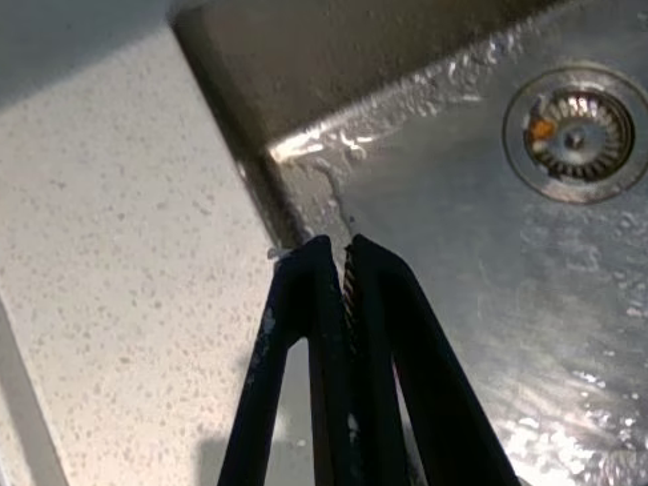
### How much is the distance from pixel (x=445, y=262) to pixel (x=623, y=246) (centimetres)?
approximately 13.7 centimetres

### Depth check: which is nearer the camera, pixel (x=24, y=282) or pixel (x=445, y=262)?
pixel (x=24, y=282)

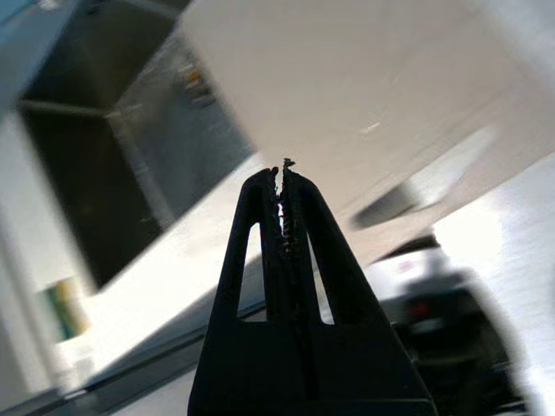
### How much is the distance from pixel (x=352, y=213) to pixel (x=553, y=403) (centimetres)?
approximately 22.9 centimetres

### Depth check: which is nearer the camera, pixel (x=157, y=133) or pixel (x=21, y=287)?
pixel (x=21, y=287)

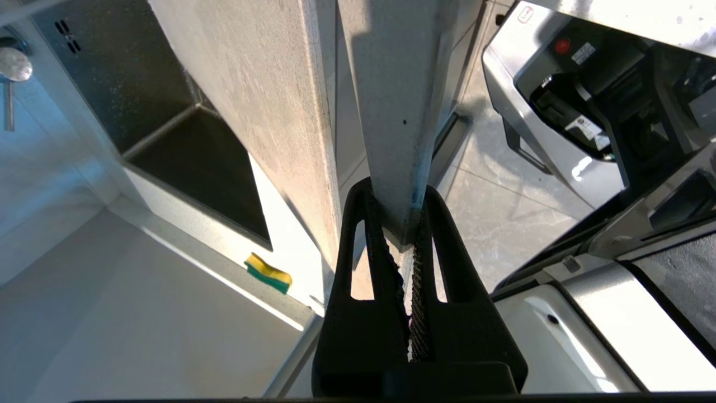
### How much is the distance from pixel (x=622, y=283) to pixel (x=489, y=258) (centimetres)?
approximately 170.3 centimetres

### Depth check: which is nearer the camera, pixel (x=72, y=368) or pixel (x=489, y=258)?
pixel (x=72, y=368)

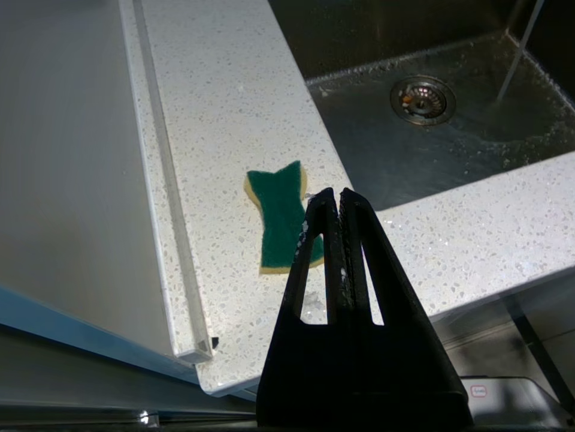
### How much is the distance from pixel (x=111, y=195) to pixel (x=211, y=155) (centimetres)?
approximately 11.5 centimetres

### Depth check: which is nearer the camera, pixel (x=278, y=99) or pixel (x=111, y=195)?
pixel (x=111, y=195)

